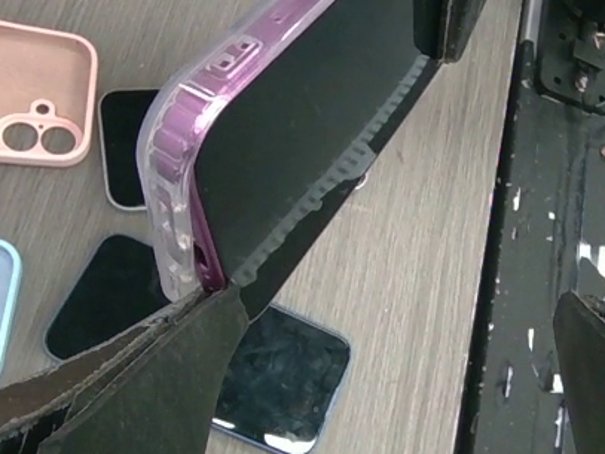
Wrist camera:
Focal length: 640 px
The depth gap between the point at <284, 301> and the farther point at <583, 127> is 82 mm.
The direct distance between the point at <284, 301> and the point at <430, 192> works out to 119 mm.
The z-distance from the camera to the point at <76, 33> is 386 mm.
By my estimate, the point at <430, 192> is 411 mm from the camera.
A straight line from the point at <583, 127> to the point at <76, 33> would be 343 mm long.
